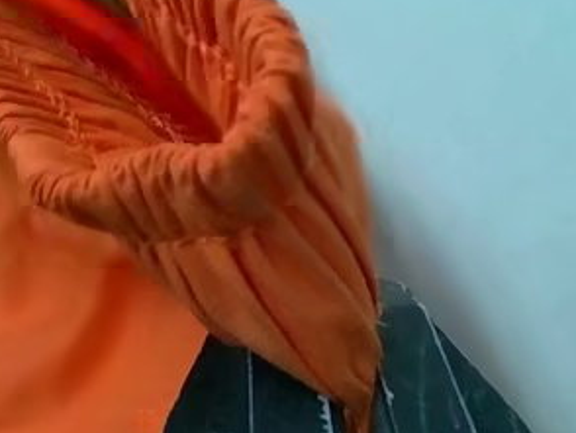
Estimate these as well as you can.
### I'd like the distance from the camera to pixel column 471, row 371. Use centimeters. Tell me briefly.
Roughly 6.9 centimetres from the viewpoint.

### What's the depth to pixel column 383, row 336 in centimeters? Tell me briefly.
Its depth is about 7.0 centimetres.

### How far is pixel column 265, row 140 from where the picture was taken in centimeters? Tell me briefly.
6.0 centimetres from the camera.

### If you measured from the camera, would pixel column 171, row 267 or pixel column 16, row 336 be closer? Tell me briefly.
That's pixel column 171, row 267.

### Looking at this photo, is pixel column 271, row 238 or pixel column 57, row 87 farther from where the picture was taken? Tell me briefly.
Looks like pixel column 57, row 87.

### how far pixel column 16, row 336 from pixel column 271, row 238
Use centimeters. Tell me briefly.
10.9 centimetres or so.

